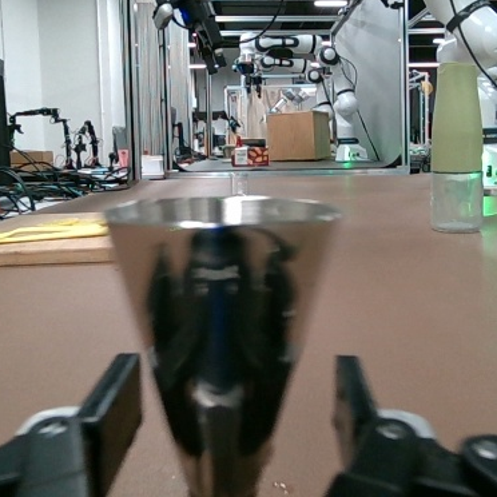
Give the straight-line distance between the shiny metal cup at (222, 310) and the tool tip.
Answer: 6.8 centimetres
